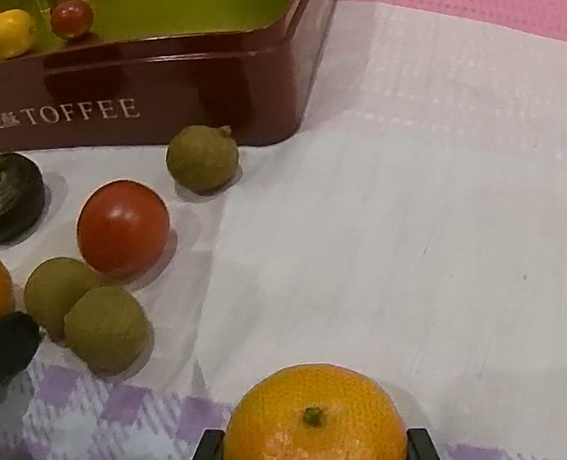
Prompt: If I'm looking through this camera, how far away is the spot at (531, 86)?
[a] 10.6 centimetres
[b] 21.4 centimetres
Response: [b] 21.4 centimetres

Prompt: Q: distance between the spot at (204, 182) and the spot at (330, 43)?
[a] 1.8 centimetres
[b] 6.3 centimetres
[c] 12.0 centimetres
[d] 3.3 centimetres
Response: [c] 12.0 centimetres

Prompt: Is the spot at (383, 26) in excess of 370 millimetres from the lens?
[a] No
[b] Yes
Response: [a] No

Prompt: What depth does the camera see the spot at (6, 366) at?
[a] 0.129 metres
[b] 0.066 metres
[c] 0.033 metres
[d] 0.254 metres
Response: [a] 0.129 metres

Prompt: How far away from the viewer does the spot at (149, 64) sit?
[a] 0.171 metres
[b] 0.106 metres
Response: [a] 0.171 metres

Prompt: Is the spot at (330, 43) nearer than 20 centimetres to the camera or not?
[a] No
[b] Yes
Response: [a] No

